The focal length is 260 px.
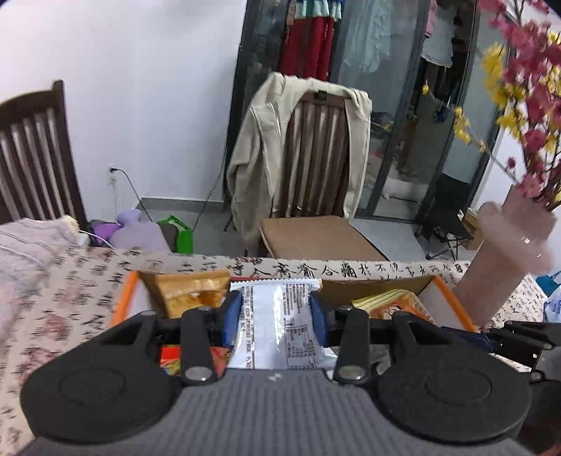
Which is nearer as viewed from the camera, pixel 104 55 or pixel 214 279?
pixel 214 279

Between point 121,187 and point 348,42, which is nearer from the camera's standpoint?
point 121,187

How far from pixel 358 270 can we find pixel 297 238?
528mm

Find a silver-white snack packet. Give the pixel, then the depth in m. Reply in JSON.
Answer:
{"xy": [277, 326], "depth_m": 0.122}

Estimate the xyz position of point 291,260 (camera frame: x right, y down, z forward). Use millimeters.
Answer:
(21, 38, 352)

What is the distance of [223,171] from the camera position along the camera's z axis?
153.8cm

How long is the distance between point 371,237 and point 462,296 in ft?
5.057

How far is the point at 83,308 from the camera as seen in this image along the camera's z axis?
0.223 meters

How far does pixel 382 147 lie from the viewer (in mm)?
1811

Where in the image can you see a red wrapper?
(168, 357)

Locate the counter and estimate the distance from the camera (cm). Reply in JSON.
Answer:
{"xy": [70, 291], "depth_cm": 23.5}

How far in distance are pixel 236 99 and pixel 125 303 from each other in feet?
4.547

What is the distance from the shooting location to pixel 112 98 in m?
0.929

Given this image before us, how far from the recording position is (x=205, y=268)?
0.315 m

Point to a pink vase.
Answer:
(505, 266)

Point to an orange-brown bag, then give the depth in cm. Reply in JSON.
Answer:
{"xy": [189, 289], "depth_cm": 20.5}

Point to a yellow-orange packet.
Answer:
(389, 303)

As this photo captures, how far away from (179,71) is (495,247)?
151.2 cm

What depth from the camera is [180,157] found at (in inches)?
56.65

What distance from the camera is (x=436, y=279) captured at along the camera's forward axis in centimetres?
25.9

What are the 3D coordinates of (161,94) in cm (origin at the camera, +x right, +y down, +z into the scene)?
(-63.1, -76.5, 120.4)

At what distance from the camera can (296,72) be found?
90.8 cm

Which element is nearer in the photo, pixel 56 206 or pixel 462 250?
pixel 56 206
